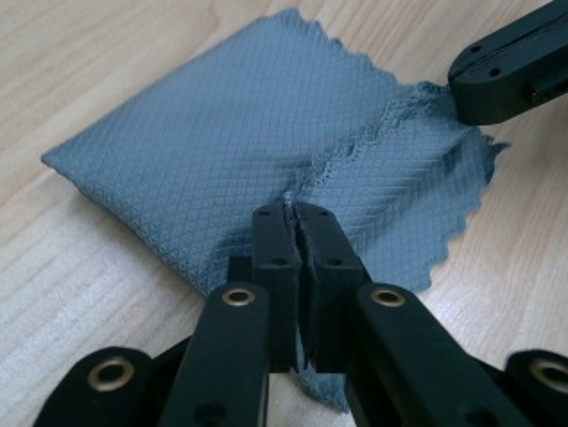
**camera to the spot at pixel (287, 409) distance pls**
~10.6 centimetres.

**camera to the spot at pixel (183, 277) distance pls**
~10.4 centimetres.

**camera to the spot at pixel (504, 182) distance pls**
~16.3 centimetres.

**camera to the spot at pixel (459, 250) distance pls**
~14.1 centimetres.

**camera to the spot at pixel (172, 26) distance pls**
~17.2 centimetres.

